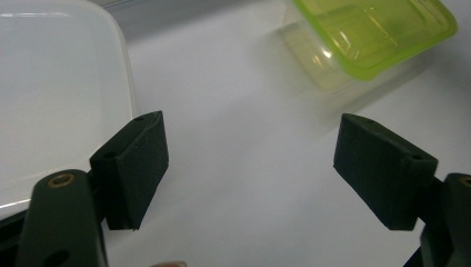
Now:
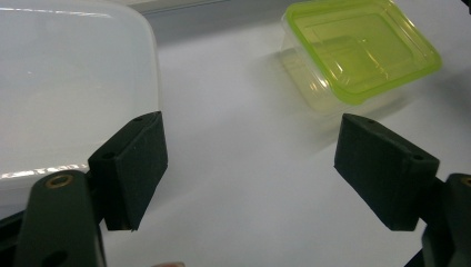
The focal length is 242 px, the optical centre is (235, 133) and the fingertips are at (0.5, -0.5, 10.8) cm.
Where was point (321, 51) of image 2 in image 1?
[326, 24]
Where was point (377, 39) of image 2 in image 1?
[385, 6]
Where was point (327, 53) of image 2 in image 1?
[332, 26]
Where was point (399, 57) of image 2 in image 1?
[409, 24]
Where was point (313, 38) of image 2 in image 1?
[317, 10]
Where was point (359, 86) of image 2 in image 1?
[368, 59]
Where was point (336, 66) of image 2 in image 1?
[342, 39]
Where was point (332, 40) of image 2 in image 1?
[337, 11]
